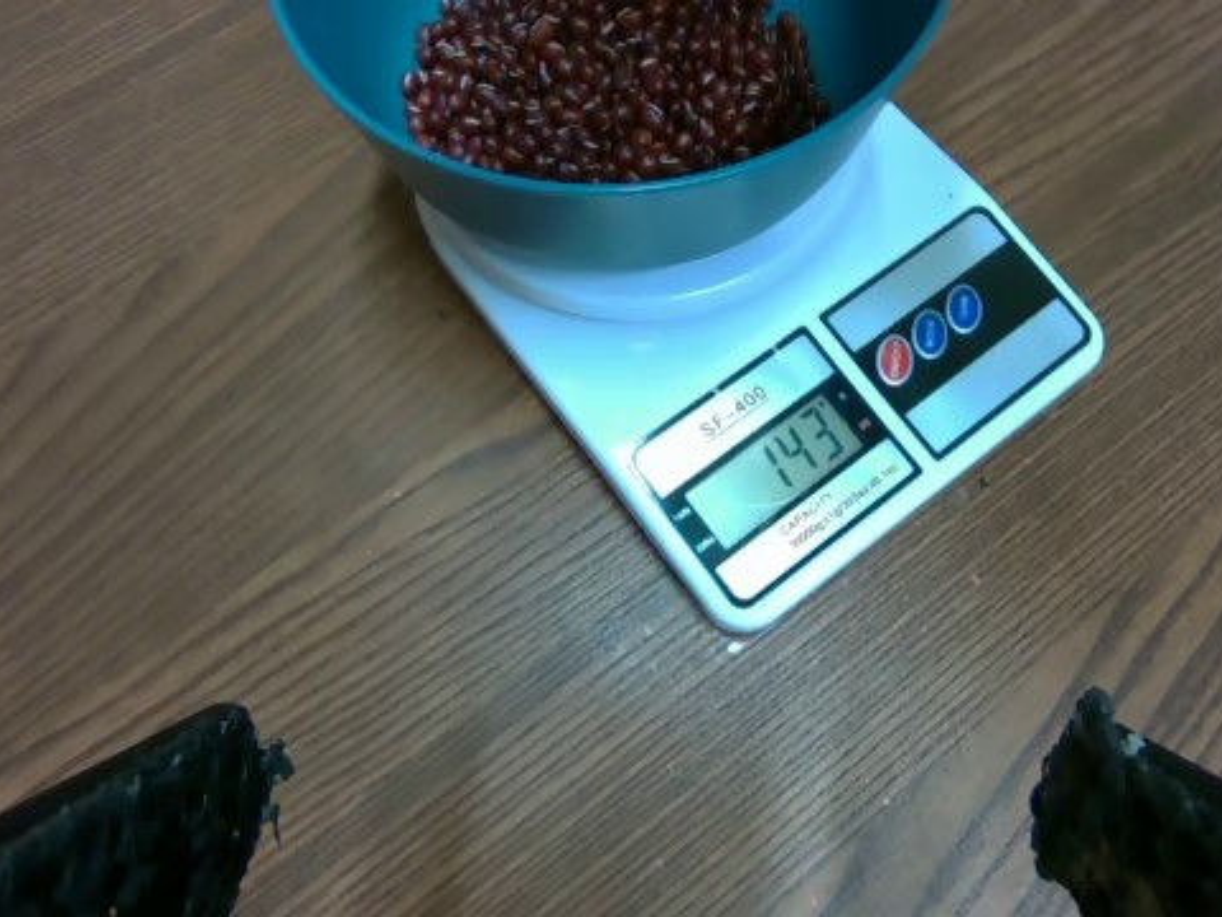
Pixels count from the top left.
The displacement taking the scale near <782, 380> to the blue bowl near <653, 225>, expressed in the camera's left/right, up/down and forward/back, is 37 mm to the left, 30 mm up and 56 mm back.
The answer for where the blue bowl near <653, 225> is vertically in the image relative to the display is up.
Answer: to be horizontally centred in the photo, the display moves left.
